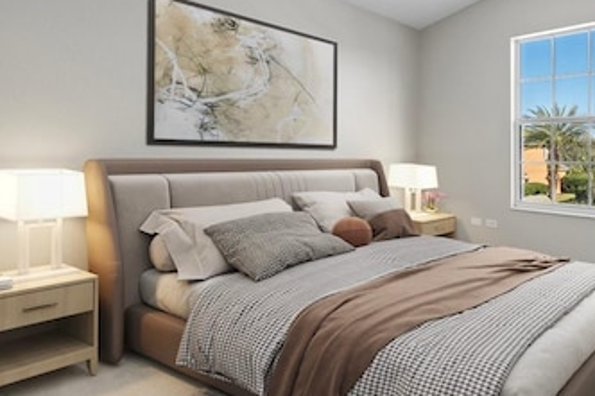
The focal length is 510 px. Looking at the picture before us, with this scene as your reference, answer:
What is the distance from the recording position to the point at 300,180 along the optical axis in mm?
4075

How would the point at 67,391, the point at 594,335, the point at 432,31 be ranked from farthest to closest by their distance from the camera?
the point at 432,31
the point at 67,391
the point at 594,335

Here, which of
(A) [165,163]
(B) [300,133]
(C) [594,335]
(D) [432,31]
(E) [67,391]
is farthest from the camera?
(D) [432,31]

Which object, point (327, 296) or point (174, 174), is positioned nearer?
point (327, 296)

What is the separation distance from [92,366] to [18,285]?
0.57 metres

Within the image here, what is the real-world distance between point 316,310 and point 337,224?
1352 mm

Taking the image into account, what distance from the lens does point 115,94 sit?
11.1ft

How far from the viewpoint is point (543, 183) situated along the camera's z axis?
4494mm

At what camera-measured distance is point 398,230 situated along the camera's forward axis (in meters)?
3.76

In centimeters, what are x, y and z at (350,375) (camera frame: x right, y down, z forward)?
(21, 64, 192)

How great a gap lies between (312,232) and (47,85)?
1.70 metres

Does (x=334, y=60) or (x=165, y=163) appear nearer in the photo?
(x=165, y=163)

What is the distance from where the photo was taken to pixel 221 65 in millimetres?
3785

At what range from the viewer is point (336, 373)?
1954 millimetres

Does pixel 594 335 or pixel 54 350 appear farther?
pixel 54 350

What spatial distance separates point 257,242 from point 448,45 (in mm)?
3346

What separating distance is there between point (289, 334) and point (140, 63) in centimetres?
212

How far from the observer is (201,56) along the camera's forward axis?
369 cm

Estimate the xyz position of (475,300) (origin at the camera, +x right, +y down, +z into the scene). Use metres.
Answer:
(0.83, 0.47, 2.29)

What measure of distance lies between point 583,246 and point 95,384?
3727 millimetres

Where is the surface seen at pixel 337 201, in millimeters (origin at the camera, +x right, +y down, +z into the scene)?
(324, 19, 3846)

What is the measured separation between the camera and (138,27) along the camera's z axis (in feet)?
11.2

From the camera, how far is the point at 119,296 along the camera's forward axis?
313 cm
